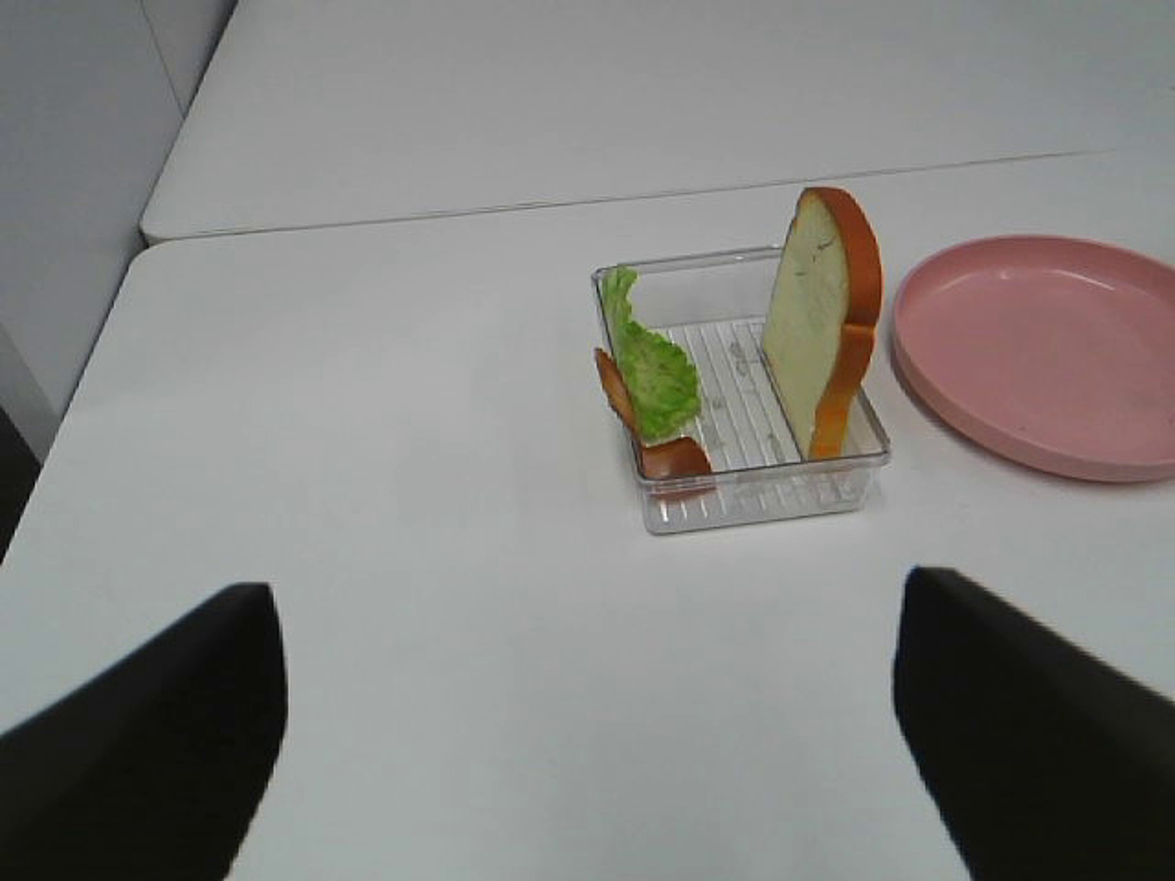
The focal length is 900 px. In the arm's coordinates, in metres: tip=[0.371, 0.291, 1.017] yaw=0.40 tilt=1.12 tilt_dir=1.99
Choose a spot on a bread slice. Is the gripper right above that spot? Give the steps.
Bread slice: at (827, 298)
Going straight down, the gripper lands: below the picture
Offset right in the picture ≈ 0.128 m
Offset up in the picture ≈ 0.305 m
Picture right, in the arm's axes = (cos(yaw), sin(yaw)) = (cos(0.40), sin(0.40)) = (0.921, 0.389)
Picture up, in the arm's axes = (-sin(yaw), cos(yaw)) = (-0.389, 0.921)
Move = offset right × picture right + offset up × picture up = 0.128 × (0.921, 0.389) + 0.305 × (-0.389, 0.921) = (-0.001, 0.331) m
New position = tip + move = (0.371, 0.291) + (-0.001, 0.331) = (0.370, 0.622) m
Length of the move = √((-0.001)² + 0.331²) = 0.331 m
Lined up (within 0.02 m)? 0.331 ≥ 0.02, so no
